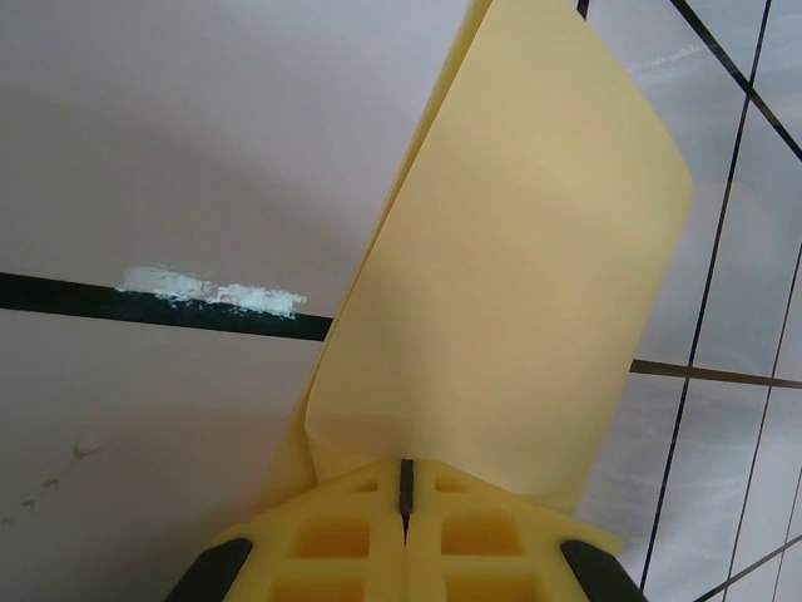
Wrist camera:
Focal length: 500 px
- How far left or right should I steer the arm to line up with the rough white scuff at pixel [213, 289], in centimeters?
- Left 2.7cm.
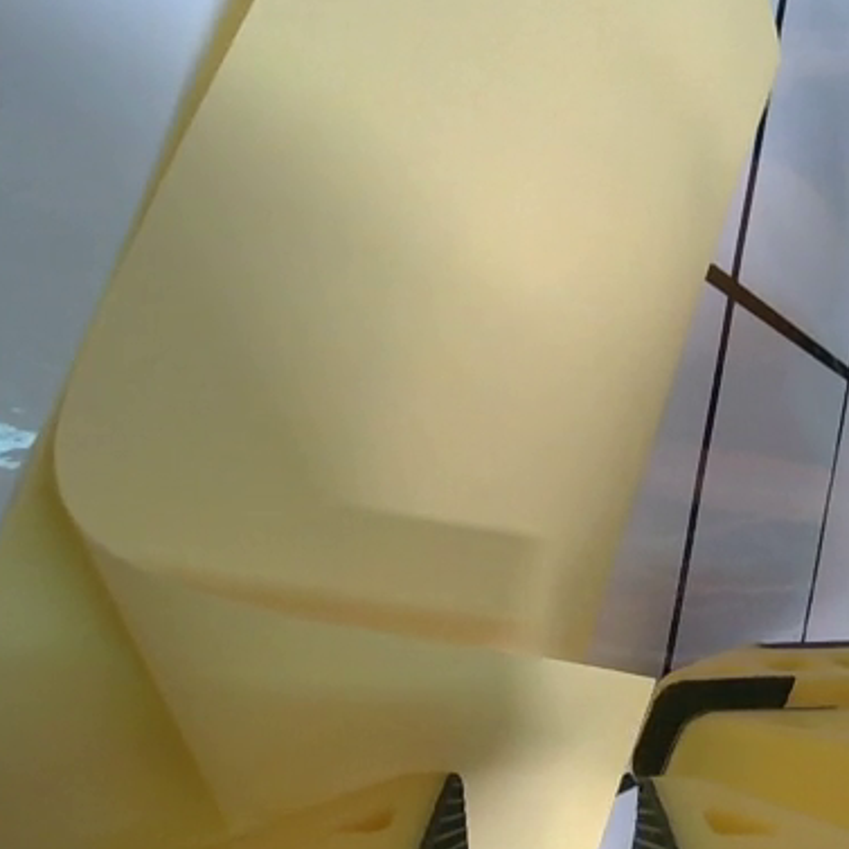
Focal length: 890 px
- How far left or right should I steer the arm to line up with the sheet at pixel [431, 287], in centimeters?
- Left 1.4cm.
